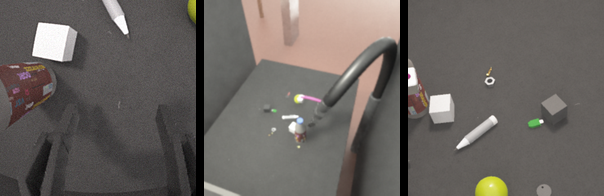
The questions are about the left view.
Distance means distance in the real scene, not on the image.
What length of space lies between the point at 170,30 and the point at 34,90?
196 millimetres

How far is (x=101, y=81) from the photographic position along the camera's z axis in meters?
0.197

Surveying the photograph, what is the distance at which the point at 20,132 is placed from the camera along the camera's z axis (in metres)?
0.239

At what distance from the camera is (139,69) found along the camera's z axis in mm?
187

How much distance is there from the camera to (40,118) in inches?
8.85

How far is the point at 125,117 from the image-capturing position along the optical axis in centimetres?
21.0

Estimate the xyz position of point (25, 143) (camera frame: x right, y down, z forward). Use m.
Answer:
(-0.144, 0.095, 0.246)

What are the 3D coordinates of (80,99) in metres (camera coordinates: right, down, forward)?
(-0.027, 0.003, 0.208)

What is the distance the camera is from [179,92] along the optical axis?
191mm

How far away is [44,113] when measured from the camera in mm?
221

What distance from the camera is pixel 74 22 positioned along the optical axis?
0.177 metres

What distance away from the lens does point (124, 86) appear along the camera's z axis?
19.6 centimetres

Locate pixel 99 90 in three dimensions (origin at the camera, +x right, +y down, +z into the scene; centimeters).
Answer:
(0.3, -1.0, 20.1)
